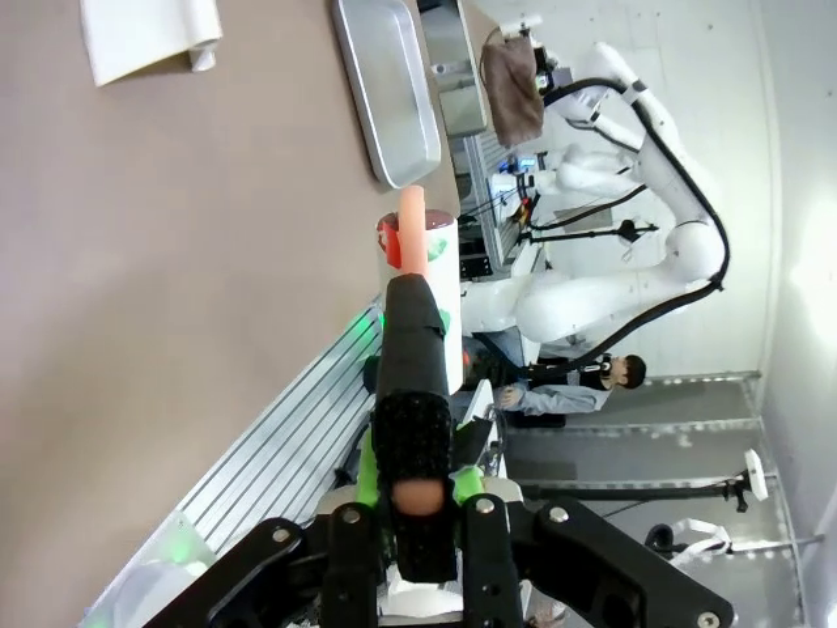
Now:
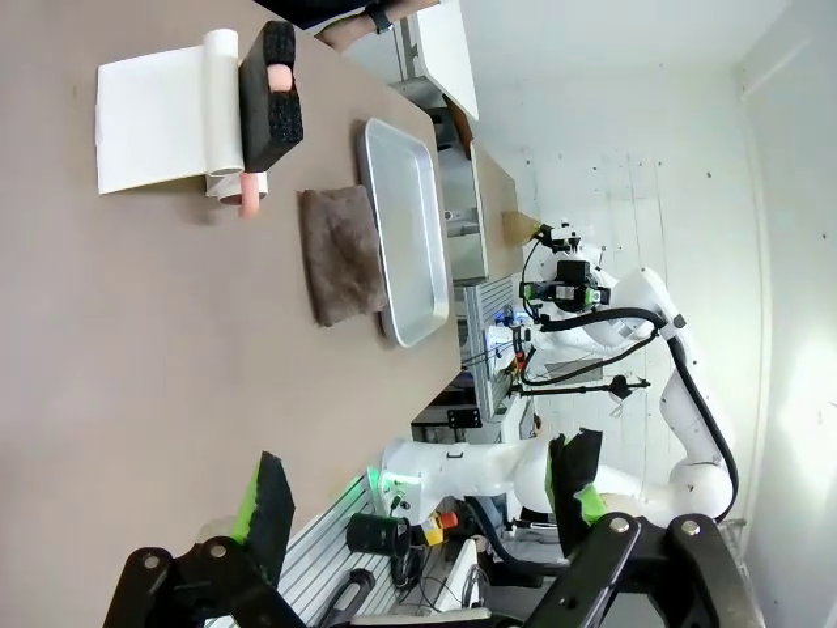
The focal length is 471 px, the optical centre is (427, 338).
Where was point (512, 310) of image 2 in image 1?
[516, 159]
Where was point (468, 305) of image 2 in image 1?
[470, 156]
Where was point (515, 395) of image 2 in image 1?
[525, 243]
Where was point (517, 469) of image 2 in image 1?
[519, 302]
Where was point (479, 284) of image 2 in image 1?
[479, 134]
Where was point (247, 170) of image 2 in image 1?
[223, 38]
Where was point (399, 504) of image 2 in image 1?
hidden
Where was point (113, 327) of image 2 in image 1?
[122, 191]
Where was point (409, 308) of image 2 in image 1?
[400, 153]
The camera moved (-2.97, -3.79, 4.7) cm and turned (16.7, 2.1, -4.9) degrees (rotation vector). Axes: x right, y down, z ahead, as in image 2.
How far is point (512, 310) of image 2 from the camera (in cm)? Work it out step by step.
In image 1: (516, 159)
Lens distortion: too large to triangulate
Depth: about 273.9 cm
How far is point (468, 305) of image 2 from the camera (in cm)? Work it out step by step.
In image 1: (470, 156)
Lens distortion: too large to triangulate
Depth: about 217.1 cm
